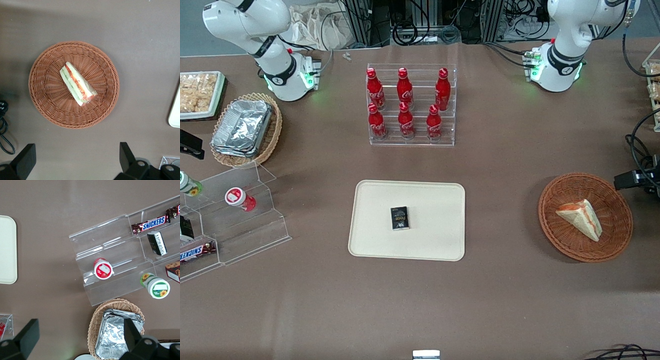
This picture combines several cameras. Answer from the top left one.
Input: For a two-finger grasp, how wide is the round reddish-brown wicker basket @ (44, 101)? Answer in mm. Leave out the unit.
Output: 292
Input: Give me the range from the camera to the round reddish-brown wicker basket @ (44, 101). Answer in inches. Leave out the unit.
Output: 20.1
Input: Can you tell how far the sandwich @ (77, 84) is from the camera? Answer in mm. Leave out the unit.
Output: 429
